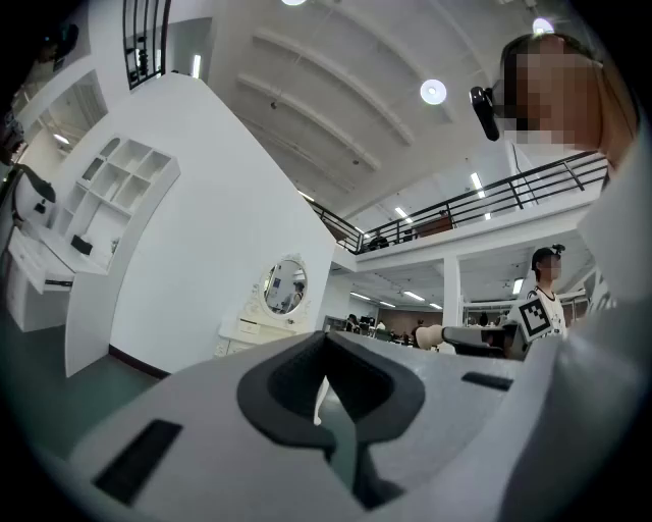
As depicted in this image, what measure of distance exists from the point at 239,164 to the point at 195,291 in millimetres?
1450

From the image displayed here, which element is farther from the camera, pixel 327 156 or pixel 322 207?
pixel 327 156

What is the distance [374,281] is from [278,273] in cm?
447.9

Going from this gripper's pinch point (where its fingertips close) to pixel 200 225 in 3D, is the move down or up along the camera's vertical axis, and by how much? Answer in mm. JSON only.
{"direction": "up", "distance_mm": 353}

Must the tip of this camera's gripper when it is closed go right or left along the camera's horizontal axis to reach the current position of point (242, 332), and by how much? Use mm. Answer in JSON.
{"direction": "left", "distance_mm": 658}

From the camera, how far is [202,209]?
1223 millimetres

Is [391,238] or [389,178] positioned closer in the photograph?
[391,238]

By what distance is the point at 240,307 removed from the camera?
51.05 inches

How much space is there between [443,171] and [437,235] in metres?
3.805

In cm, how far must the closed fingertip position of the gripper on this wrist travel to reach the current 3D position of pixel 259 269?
151.4

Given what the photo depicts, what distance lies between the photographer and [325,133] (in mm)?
4679

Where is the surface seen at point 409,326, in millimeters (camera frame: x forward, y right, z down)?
(6748, 4219, 3487)

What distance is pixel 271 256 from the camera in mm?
1562

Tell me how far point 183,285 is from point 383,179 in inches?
260.41

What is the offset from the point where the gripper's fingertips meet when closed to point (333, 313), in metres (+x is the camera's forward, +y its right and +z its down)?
(5.206, 0.303, 1.968)

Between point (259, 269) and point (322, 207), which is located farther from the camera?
point (322, 207)

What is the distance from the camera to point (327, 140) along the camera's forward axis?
16.188 ft

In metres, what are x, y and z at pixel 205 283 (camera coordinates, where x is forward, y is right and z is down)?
(1.154, -1.068, 0.237)

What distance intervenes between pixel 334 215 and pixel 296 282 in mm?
3392

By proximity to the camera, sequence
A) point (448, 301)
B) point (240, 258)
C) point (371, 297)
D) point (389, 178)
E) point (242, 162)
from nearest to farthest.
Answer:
point (240, 258)
point (242, 162)
point (448, 301)
point (389, 178)
point (371, 297)

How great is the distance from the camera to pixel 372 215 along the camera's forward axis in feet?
24.051

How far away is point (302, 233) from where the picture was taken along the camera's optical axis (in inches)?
71.77

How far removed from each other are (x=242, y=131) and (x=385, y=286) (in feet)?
19.671

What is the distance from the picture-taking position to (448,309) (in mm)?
1995

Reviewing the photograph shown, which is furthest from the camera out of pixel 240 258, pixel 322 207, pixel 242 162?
pixel 322 207

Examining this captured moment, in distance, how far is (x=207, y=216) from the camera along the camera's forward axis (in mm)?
1244

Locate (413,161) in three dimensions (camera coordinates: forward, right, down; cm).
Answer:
(452.2, 315.9, -344.7)
